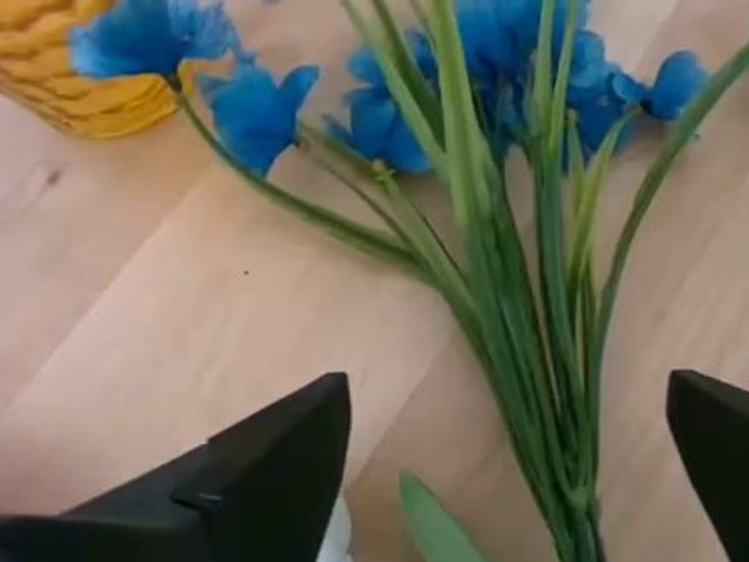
### how far till the fingertips are even with the blue-flowered sprig at 502,253
[m] No need to be exact.
0.03 metres

